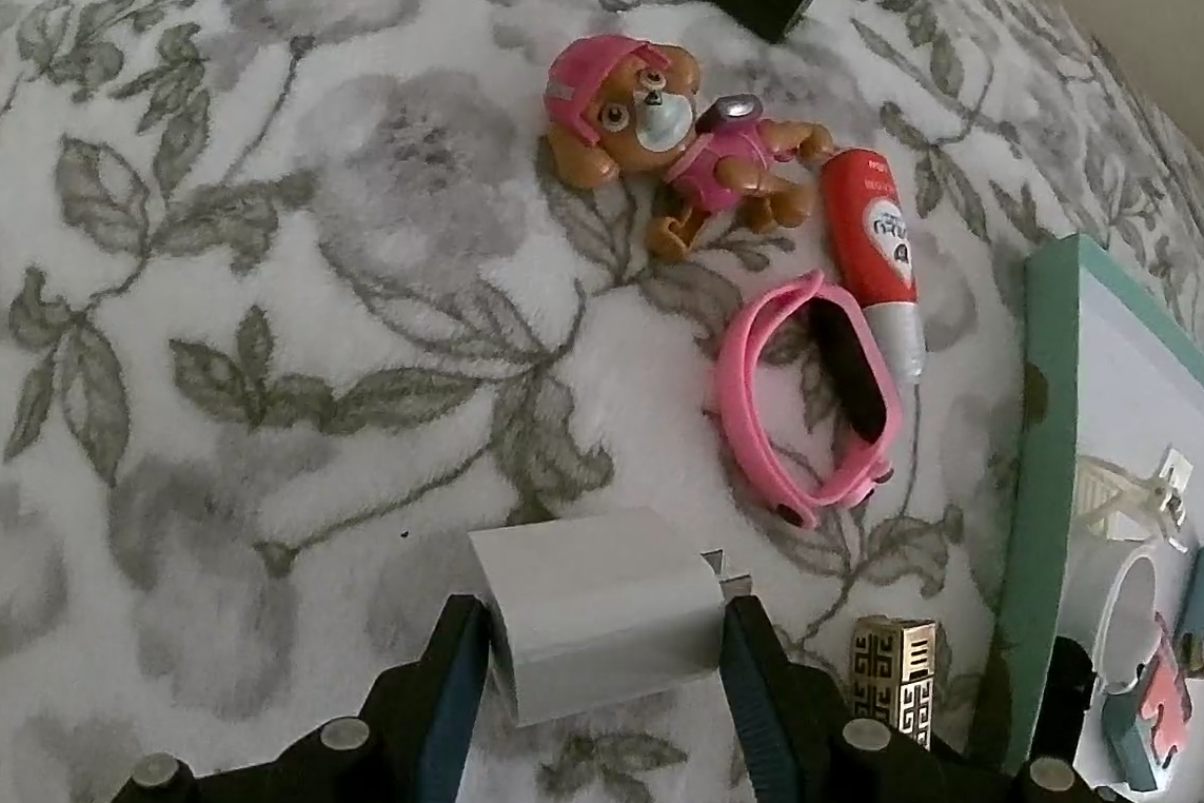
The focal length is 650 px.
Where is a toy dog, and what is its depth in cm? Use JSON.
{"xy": [620, 97], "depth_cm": 14.5}
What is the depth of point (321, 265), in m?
0.148
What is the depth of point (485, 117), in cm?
16.6
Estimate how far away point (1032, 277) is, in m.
0.211
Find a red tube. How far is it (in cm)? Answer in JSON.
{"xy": [861, 192], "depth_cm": 17.5}
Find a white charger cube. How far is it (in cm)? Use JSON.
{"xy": [609, 610], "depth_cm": 11.0}
